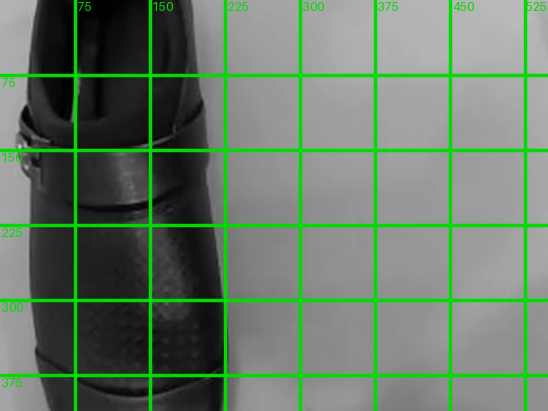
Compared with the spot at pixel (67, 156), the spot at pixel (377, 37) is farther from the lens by 10.9 cm.
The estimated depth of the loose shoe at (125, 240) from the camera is 26.9 cm.
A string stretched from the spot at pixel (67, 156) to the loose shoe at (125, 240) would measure 4.0 cm.
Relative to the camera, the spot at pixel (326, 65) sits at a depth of 36.3 cm.
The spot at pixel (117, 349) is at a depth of 27.7 cm.
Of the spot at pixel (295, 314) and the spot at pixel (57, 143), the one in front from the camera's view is the spot at pixel (57, 143).
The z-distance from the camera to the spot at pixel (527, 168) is 34.1 cm.
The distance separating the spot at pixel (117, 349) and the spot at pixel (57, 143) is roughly 8.7 cm.
